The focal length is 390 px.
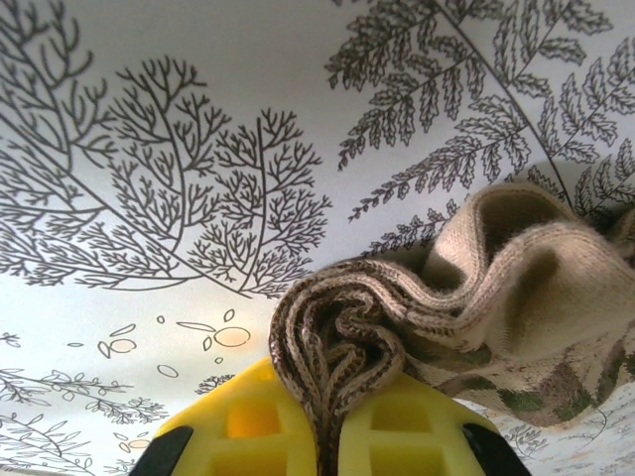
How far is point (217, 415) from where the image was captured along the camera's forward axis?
0.067 metres

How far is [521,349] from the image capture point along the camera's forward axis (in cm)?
9.1

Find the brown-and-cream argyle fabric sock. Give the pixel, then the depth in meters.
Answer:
[516,288], 0.081 meters

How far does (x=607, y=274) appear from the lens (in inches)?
2.88

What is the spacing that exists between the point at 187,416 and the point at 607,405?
0.802ft

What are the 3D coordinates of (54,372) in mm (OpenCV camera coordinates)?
(-66, 33, 94)

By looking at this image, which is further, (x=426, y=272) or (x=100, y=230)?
(x=426, y=272)

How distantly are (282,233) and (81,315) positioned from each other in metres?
0.047

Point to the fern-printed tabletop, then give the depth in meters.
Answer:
[150, 119], 0.055 meters

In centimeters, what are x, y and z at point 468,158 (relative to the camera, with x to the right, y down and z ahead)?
(2.7, -1.5, 7.1)

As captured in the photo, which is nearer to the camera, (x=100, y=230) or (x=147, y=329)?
(x=100, y=230)

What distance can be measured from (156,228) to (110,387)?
0.061 m

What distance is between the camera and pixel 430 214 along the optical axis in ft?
0.262

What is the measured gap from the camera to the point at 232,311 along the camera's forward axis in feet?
0.297

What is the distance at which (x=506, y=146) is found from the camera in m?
0.071

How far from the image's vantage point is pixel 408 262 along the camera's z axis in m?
0.090

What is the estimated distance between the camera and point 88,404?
10.8 cm

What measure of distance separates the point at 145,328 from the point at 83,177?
0.043 meters
